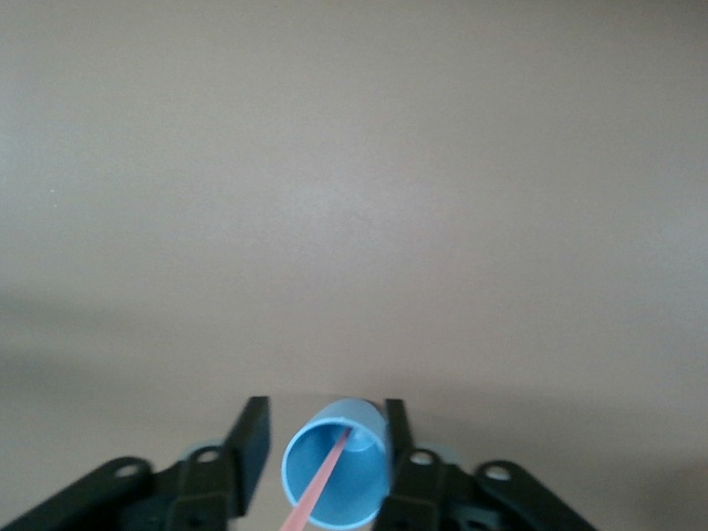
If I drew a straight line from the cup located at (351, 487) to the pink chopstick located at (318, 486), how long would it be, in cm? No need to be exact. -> 9 centimetres
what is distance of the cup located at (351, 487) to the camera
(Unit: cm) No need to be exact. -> 34 centimetres
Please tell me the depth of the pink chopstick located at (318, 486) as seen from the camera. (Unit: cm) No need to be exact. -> 25 centimetres
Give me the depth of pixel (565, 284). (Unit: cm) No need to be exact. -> 38 centimetres
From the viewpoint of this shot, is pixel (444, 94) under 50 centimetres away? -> yes
